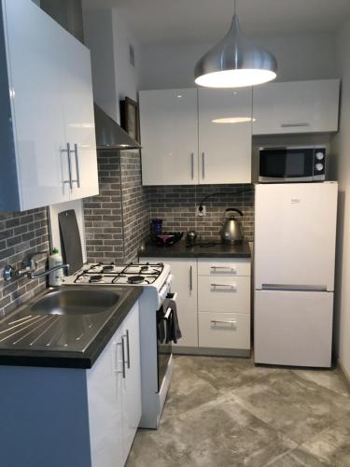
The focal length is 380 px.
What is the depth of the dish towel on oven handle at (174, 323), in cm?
258.6
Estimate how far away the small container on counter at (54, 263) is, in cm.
225.4
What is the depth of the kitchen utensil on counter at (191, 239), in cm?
343.1
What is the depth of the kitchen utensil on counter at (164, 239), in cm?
337.3
